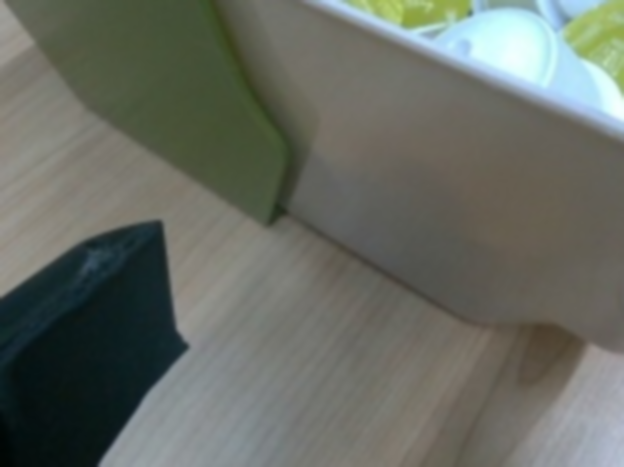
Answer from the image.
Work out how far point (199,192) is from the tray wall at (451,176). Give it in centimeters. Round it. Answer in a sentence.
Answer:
The estimated distance from the tray wall at (451,176) to point (199,192) is 14 cm.
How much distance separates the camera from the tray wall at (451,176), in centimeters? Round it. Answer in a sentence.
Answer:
The estimated depth of the tray wall at (451,176) from the camera is 11 cm.
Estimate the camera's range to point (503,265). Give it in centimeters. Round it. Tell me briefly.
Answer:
The camera sees point (503,265) at a depth of 13 cm.
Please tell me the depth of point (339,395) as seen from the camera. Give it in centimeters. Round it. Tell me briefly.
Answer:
The picture puts point (339,395) at a depth of 17 cm.
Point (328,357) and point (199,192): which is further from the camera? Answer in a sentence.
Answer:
Checking point (328,357) against point (199,192), the farther from the camera turns out to be point (199,192).
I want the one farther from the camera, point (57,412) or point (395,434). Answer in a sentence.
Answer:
Between point (57,412) and point (395,434), the greater distance from the camera belongs to point (395,434).
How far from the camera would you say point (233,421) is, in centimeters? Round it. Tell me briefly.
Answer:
The depth of point (233,421) is 18 cm.
